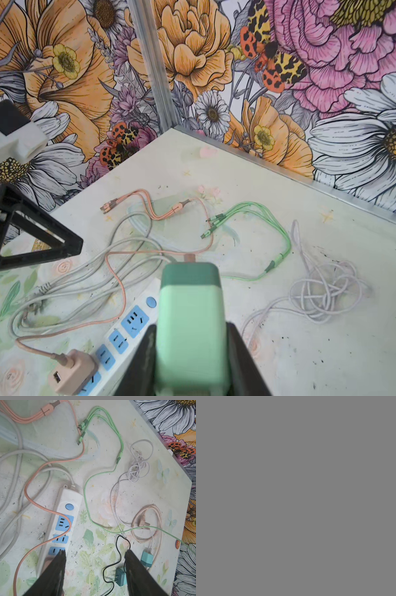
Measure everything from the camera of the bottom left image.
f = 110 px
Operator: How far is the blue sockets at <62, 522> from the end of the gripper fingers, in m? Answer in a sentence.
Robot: The blue sockets at <62, 522> is located 0.164m from the end effector's fingertips.
